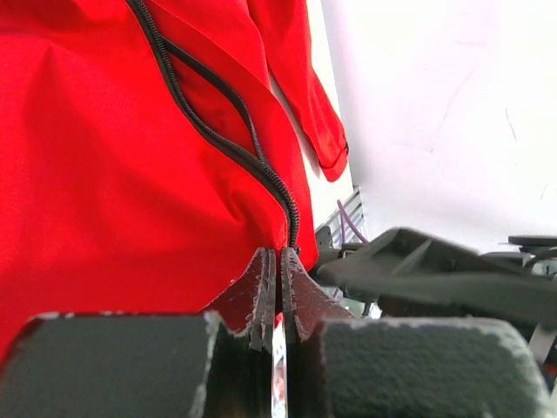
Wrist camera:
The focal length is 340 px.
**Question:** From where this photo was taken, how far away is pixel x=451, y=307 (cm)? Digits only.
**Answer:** 17.2

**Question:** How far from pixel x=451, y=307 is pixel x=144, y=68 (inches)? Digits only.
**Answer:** 8.3

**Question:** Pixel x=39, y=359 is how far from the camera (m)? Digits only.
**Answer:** 0.031

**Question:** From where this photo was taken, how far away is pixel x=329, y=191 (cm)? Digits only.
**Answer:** 65.5

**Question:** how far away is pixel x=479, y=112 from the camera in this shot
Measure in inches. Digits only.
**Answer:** 24.5

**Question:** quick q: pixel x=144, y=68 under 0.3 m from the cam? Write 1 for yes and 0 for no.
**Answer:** 1

